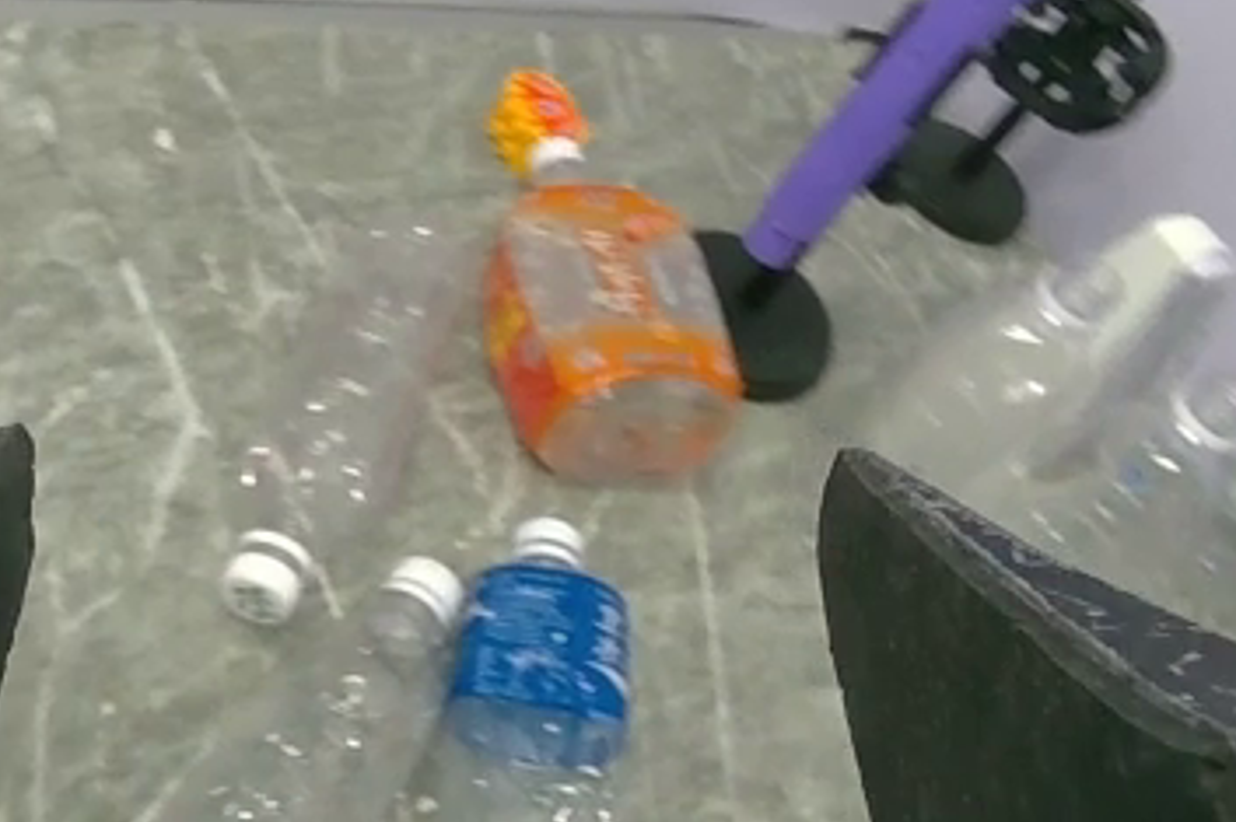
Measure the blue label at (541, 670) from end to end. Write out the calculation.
Real span ≈ 7.5 cm
Edge pixels: (534, 759), (550, 567)
Apparent span = sqrt((550 - 534)^2 + (759 - 567)^2) = 193 px
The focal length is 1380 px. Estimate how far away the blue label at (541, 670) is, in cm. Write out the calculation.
Distance from the camera = focal length * real span / apparent span = 1380 * 7.5 / 193 = 53.6 cm
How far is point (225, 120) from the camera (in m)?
0.73
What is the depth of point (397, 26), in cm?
83.7
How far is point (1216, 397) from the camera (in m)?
0.90
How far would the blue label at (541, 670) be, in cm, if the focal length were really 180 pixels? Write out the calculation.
Distance from the camera = focal length * real span / apparent span = 180 * 7.5 / 193 = 7.0 cm
